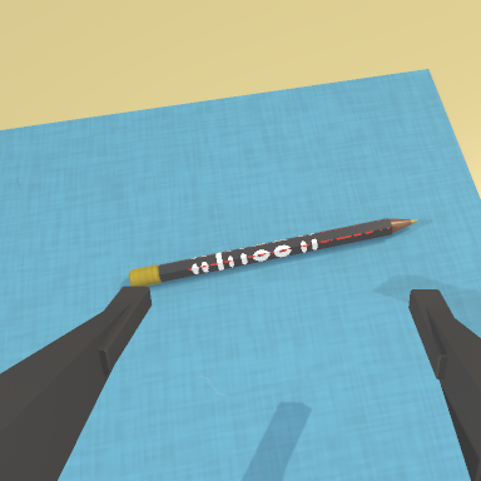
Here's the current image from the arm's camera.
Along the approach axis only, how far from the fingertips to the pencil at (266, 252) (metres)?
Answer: 0.06
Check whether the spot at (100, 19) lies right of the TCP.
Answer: No.
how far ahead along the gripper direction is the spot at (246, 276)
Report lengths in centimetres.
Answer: 6
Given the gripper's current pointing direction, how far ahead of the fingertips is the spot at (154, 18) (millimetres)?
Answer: 185
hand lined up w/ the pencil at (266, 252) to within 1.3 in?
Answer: Yes.
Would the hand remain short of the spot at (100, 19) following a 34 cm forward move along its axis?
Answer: No.
